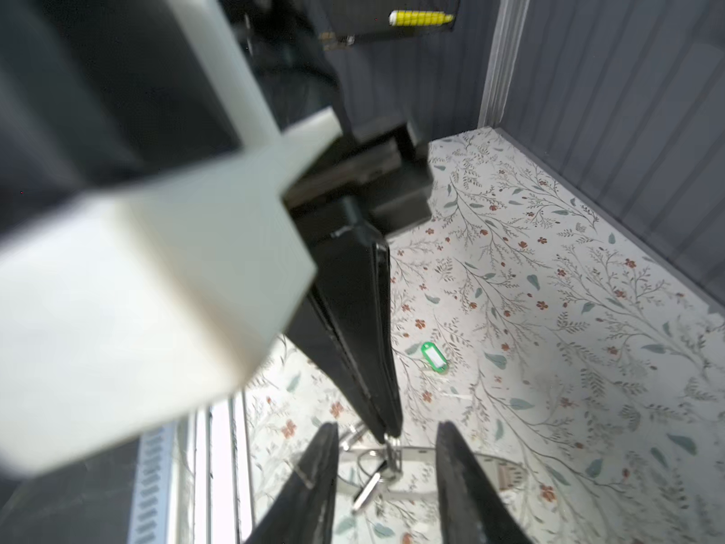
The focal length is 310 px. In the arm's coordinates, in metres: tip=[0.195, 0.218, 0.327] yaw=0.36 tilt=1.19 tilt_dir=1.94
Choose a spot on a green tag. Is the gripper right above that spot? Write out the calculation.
Green tag: at (433, 356)
Going straight down, the gripper lands at: (392, 521)
Gap right in the image ~ 0.062 m
Gap up in the image ~ 0.178 m
Image right, in the arm's axes = (cos(yaw), sin(yaw)) = (cos(0.36), sin(0.36)) = (0.936, 0.352)
Image up, in the arm's axes = (-sin(yaw), cos(yaw)) = (-0.352, 0.936)
Move = gap right * image right + gap up * image up = 0.062 * (0.936, 0.352) + 0.178 * (-0.352, 0.936) = (-0.005, 0.188) m
New position = tip + move = (0.195, 0.218) + (-0.005, 0.188) = (0.190, 0.406) m
Distance to move = sqrt((-0.005)**2 + 0.188**2) = 0.188 m
Lined up (within 0.02 m)? 0.188 >= 0.02, so no
